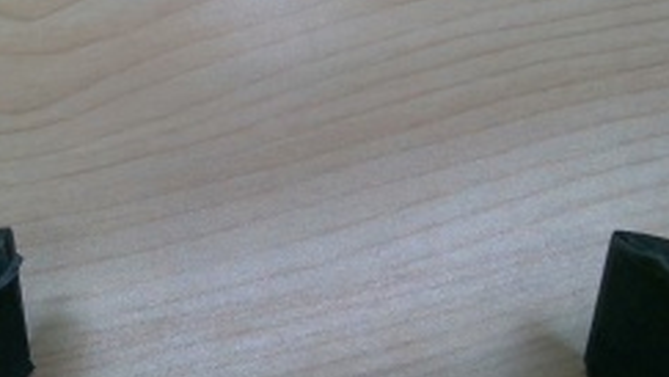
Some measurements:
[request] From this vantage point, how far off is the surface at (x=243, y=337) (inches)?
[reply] 3.8 in
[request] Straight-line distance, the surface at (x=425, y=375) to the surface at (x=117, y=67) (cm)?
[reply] 8.3 cm
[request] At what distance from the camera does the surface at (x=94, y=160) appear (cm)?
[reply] 10.8 cm
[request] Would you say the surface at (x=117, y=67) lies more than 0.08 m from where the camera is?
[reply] Yes
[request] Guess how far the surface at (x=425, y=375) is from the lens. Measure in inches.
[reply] 3.8 in
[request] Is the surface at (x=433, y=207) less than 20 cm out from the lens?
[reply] Yes
